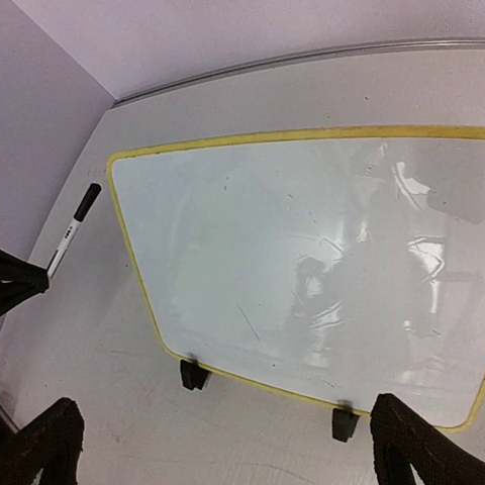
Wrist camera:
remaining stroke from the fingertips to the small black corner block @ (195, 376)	16.9 cm
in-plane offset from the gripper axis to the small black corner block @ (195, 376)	left: 3.2 cm; down: 17.2 cm
